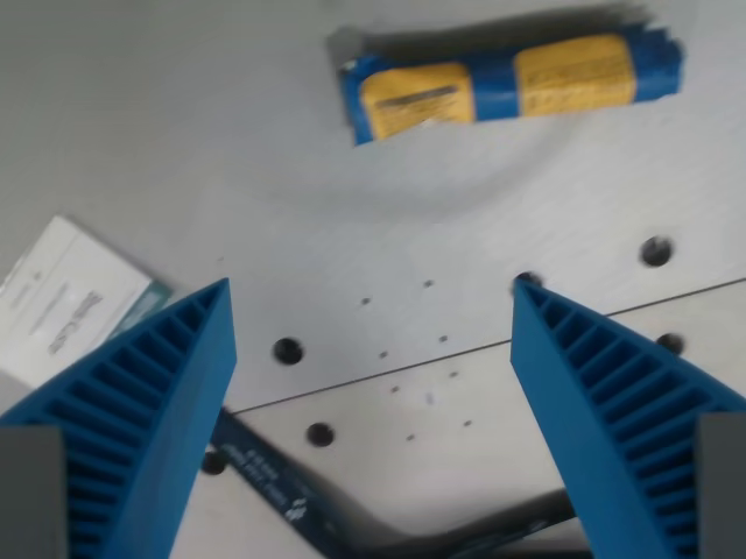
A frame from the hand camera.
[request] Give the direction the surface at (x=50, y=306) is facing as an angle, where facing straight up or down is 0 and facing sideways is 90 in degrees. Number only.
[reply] 3
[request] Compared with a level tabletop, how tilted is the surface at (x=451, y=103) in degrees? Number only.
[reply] 7
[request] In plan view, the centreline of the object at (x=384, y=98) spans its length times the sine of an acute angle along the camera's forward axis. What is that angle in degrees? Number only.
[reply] 9
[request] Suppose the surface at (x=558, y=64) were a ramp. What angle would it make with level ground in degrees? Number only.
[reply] 31
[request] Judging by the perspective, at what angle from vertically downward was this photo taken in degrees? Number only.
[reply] 24
